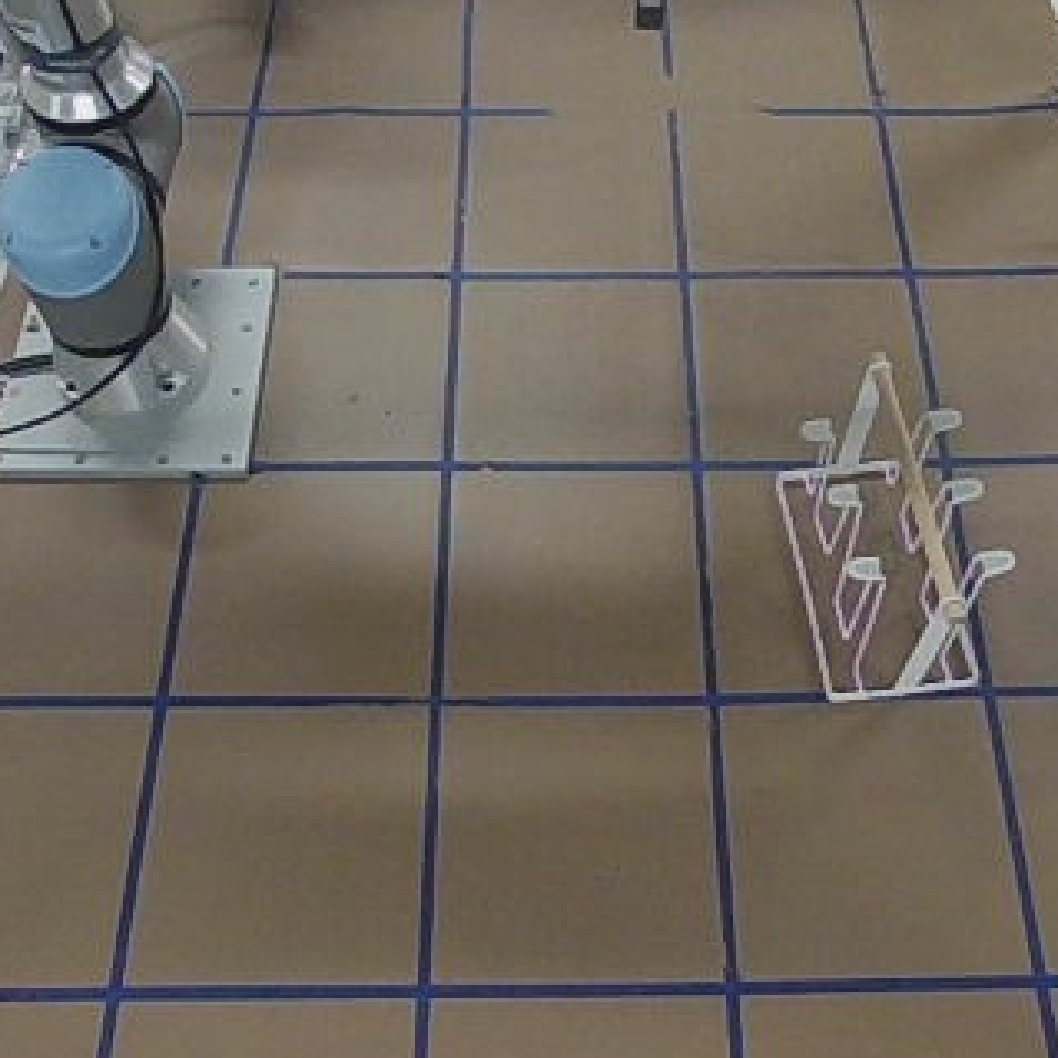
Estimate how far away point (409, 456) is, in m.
1.185
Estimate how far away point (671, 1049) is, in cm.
92.3
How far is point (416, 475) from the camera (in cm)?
117.5
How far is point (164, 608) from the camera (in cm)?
110.9
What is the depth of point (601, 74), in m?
1.448
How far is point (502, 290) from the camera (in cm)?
128.6
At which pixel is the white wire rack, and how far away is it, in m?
(890, 582), 1.118 m
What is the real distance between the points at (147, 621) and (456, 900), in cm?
37.8
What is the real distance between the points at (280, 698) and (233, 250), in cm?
52.3
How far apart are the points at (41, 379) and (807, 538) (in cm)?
76.3
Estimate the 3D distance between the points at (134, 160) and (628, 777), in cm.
69.2
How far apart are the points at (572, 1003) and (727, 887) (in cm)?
15.3
